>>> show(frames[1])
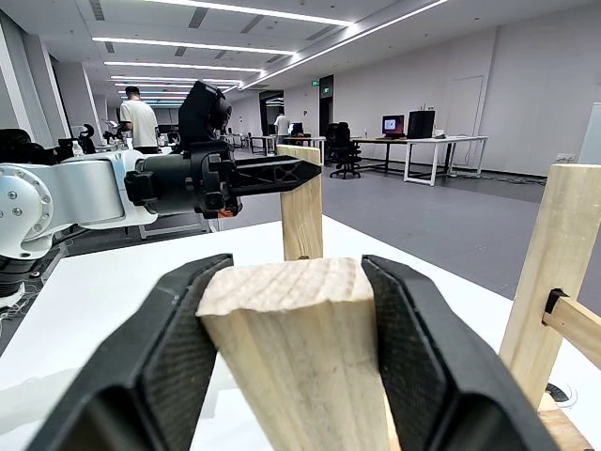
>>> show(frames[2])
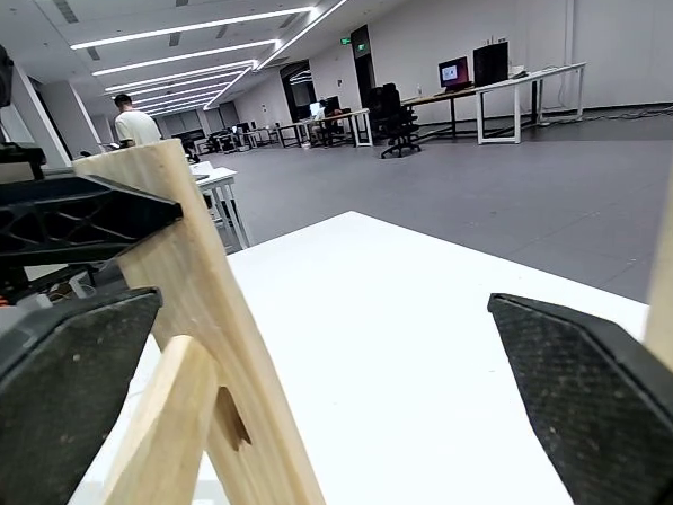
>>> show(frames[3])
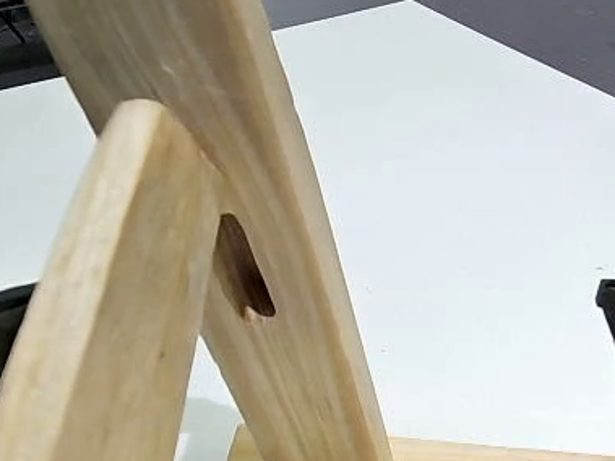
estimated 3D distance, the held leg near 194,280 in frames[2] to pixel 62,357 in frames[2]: 2.6 in
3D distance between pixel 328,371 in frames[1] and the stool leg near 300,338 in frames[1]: 0.6 in
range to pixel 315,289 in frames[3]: 4.2 in
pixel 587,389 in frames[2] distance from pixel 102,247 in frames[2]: 5.6 in
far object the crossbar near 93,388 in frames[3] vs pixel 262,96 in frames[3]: Pixel 262,96 in frames[3]
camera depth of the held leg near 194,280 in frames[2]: 4.9 in
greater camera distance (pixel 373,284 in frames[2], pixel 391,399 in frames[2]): Pixel 373,284 in frames[2]
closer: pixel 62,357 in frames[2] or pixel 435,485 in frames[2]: Pixel 62,357 in frames[2]
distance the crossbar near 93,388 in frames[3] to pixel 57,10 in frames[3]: 2.5 in
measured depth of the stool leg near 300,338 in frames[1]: 3.0 in
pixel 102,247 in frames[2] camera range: 4.7 in
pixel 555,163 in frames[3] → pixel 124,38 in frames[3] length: 13.9 in
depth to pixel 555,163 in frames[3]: 14.2 in
